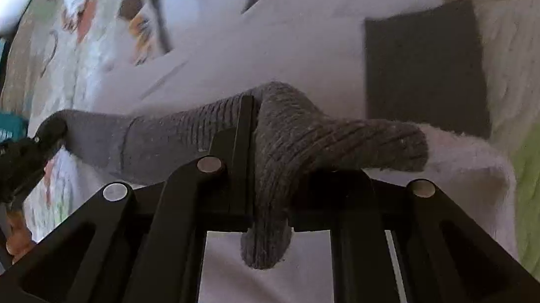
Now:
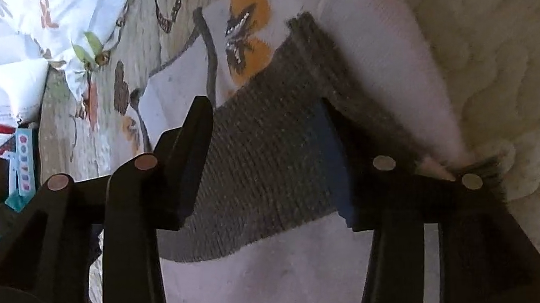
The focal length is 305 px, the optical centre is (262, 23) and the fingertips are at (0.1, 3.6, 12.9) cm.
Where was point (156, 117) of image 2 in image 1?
[186, 3]
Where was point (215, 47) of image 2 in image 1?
out of view
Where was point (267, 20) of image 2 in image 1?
out of view
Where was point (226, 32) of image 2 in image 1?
out of view
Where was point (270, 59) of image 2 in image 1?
out of view
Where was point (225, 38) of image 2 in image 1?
out of view
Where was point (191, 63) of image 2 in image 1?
out of view
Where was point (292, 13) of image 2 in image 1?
out of view
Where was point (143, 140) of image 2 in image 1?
[157, 32]
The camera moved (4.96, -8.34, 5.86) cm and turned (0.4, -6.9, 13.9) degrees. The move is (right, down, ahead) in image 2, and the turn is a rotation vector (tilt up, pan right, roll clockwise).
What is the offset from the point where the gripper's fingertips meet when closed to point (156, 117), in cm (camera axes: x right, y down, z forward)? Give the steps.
Match in image 1: (186, 3)
Lens distortion: too large to triangulate
Depth ~ 24.4 cm
Right of the camera ~ -9.2 cm
Down from the camera ~ 8.2 cm
From the fingertips = (right, down, depth) - fingertips = (-9.2, 8.2, 24.4) - (0.1, 3.6, 12.9) = (-9.3, 4.6, 11.5) cm
Is that point where the fingertips would close? no
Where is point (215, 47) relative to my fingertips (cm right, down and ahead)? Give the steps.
Match in image 1: out of view, so can't triangulate
Depth ~ 19.8 cm
Right of the camera = (x - centre x) * depth / focal length = (215 - 262) * 19.8 / 305 = -3.1 cm
Down from the camera = (y - centre y) * depth / focal length = (47 - 23) * 19.8 / 305 = 1.6 cm
From the fingertips = (right, down, depth) - fingertips = (-3.1, 1.6, 19.8) - (0.1, 3.6, 12.9) = (-3.2, -2.0, 6.9) cm
Is that point where the fingertips would close? no
